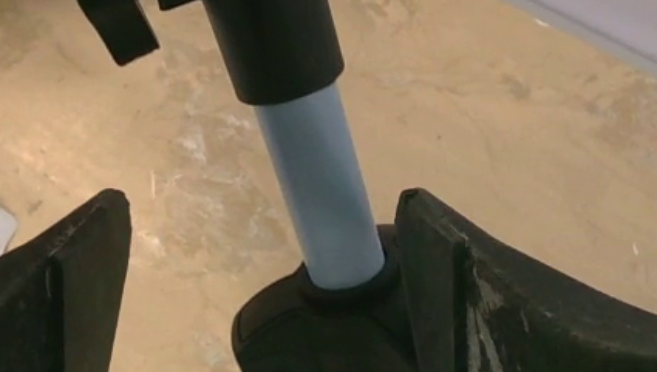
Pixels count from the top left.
the spot at 118,10 depth estimate - 13.0 cm
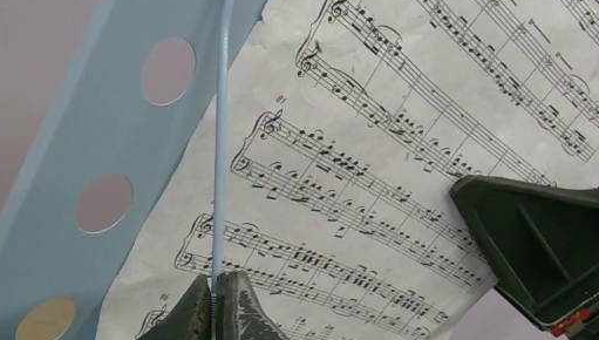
the spot at 469,292 depth estimate - 26.6 cm
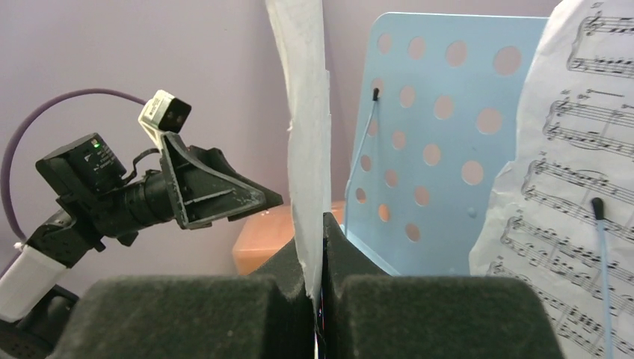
the spot at 28,145 depth estimate - 68.5 cm
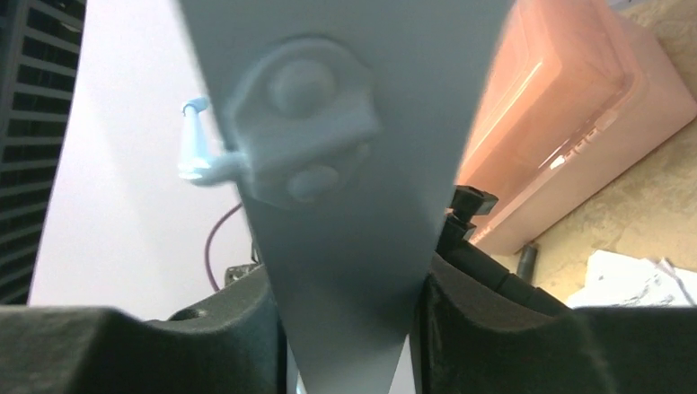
the spot at 524,249 depth estimate - 69.1 cm
